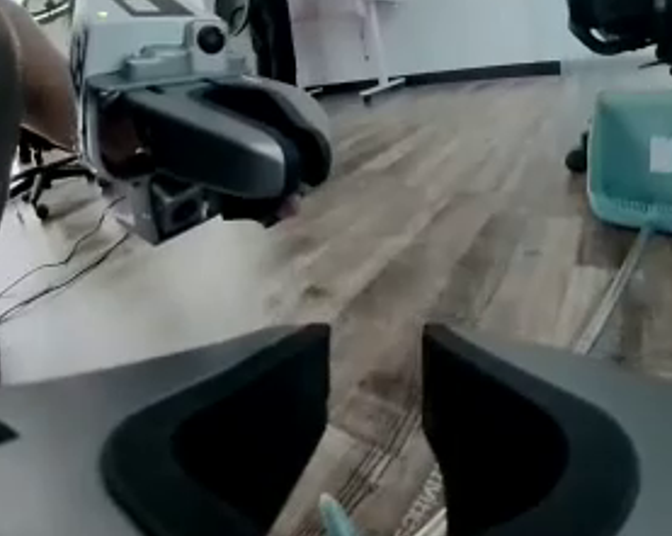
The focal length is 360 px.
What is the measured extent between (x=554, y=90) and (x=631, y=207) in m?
1.569

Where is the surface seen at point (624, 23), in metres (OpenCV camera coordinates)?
(0.660, -0.513, 0.554)

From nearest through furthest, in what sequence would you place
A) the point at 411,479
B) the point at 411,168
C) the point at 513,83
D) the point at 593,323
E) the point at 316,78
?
the point at 411,479 → the point at 593,323 → the point at 411,168 → the point at 513,83 → the point at 316,78

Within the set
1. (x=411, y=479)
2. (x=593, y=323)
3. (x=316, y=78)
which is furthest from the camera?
(x=316, y=78)

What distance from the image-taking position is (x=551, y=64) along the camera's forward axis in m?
2.034

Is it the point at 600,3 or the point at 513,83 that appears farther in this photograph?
the point at 513,83

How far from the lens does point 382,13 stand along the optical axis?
100.43 inches

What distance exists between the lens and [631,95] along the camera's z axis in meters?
0.492

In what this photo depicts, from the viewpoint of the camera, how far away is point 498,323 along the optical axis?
50.0 cm

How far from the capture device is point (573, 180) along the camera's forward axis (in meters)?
0.774

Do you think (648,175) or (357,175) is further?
(357,175)

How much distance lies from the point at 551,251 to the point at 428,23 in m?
2.622

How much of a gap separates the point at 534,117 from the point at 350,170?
2.722 feet

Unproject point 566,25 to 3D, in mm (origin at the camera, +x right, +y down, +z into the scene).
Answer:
(1573, -1557, 1815)

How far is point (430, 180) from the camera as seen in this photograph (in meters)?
0.996

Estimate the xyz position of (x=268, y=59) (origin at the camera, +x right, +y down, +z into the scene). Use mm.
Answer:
(-518, -1443, 2306)

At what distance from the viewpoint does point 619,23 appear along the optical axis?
560mm

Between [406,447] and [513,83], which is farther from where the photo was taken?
[513,83]

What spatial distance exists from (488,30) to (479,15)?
5.35 inches

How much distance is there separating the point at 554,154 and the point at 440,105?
112.6 cm

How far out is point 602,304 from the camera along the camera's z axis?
1.489 ft

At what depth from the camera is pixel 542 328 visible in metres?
0.464

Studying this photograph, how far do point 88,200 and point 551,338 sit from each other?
1.943 metres
